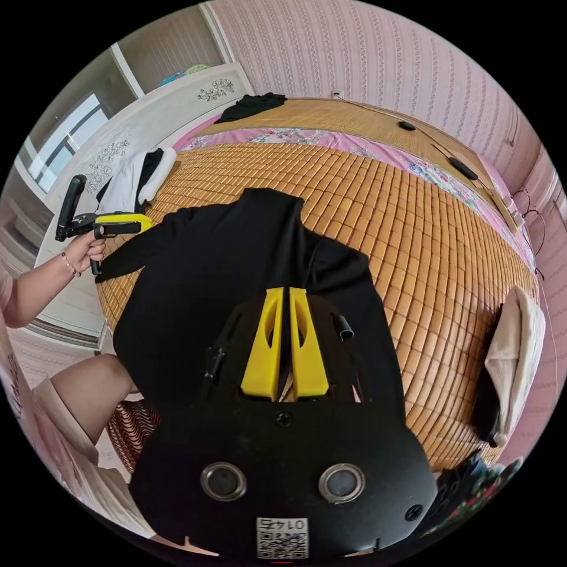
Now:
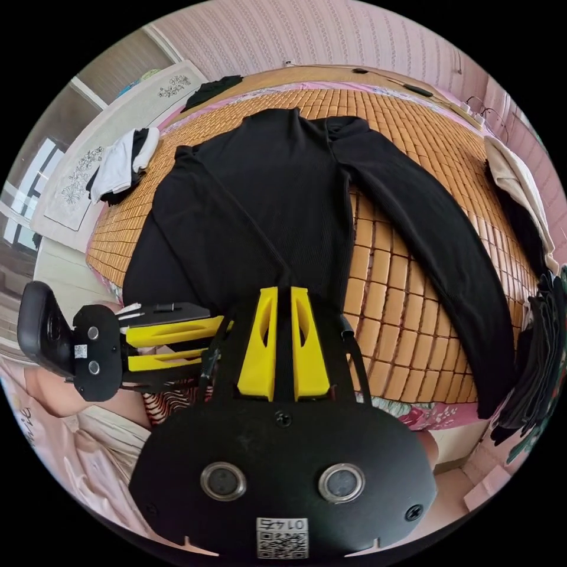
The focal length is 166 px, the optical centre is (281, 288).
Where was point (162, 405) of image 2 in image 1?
[133, 427]
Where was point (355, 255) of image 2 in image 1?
hidden
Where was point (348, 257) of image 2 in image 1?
hidden
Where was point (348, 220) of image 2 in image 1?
hidden
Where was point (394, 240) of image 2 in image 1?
hidden
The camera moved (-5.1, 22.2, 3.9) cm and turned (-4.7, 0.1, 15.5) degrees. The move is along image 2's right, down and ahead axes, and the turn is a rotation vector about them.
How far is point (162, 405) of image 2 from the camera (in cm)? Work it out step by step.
Match in image 1: (133, 427)
Lens distortion: too large to triangulate
Depth by eye ≈ 23.6 cm
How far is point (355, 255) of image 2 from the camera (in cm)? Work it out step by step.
Match in image 1: hidden, so can't triangulate
Depth by eye ≈ 17.5 cm
